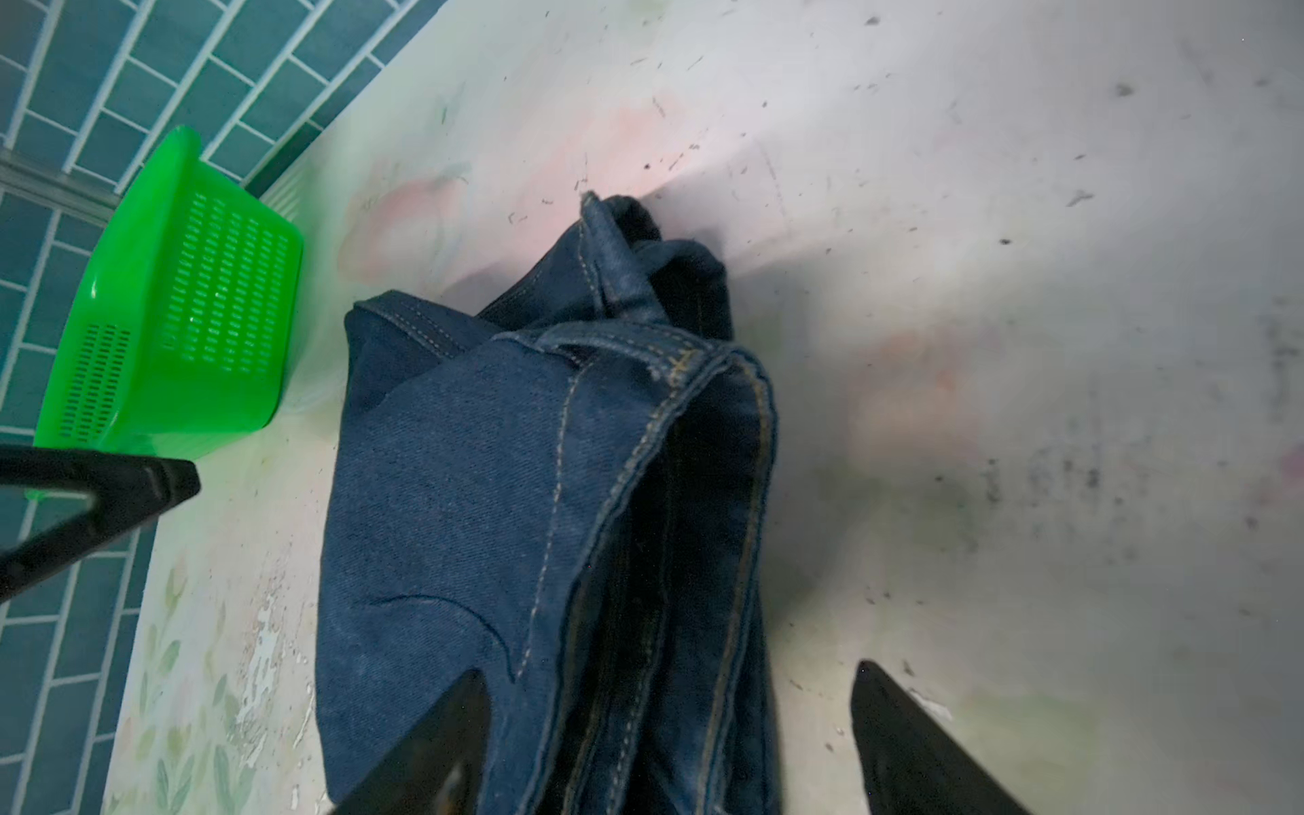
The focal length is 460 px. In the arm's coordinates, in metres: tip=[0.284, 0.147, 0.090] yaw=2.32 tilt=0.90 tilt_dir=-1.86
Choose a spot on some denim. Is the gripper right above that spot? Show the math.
Denim: pixel (572, 383)
Where the gripper would land: (741, 653)
Gap right in the image ≈ -0.032 m
Gap up in the image ≈ 0.070 m
Image right, in the arm's axes = (cos(yaw), sin(yaw)) = (cos(2.32), sin(2.32)) = (-0.681, 0.732)
Image up, in the arm's axes = (-sin(yaw), cos(yaw)) = (-0.732, -0.681)
Move = gap right × image right + gap up × image up = -0.032 × (-0.681, 0.732) + 0.070 × (-0.732, -0.681) = (-0.029, -0.071) m
New position = tip + move = (0.284, 0.147) + (-0.029, -0.071) = (0.255, 0.076) m
Length of the move = √((-0.029)² + (-0.071)²) = 0.077 m
Lined up (within 0.02 m)? 0.077 ≥ 0.02, so no
